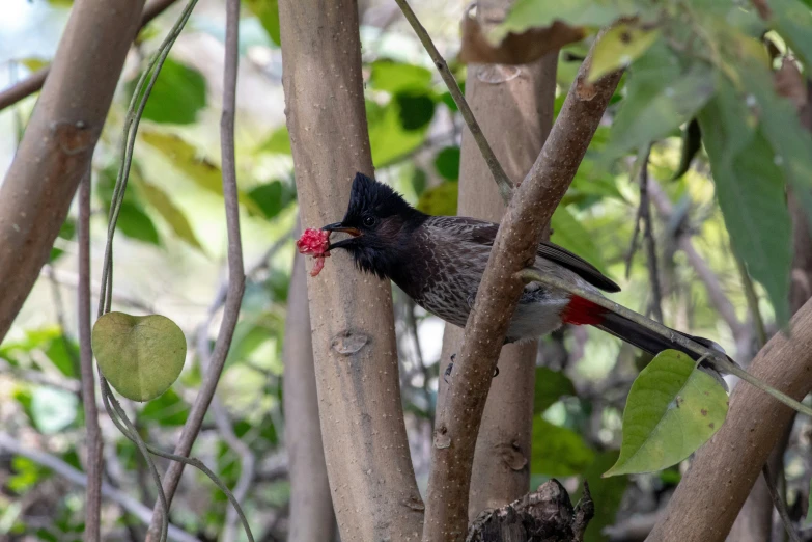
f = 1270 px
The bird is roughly 0.060 m across.
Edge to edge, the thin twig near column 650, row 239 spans 0.005 m.
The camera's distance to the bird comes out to 0.690 m.
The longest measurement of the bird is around 0.229 m.
